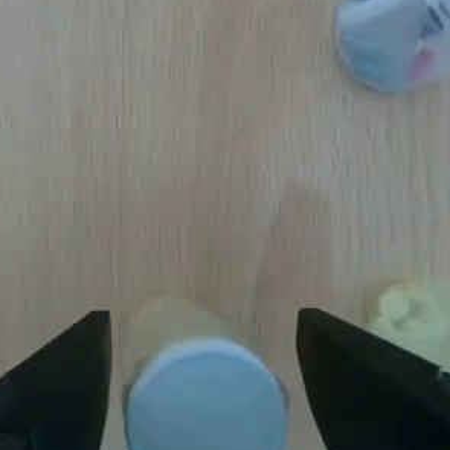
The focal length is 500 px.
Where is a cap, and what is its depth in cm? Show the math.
Pixel: (208, 401)
Endpoints: (125, 421), (287, 421)
Size in the image = 287 - 125 = 162 px
True size ≈ 2.7 cm
Depth = focal length · true size / size in the image = 500 · 2.7 / 162 = 8.3 cm
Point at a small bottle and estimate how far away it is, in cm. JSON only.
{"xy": [421, 29], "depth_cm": 11.0}
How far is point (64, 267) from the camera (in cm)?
13.7
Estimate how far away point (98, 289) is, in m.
0.138
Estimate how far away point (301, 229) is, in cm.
14.0
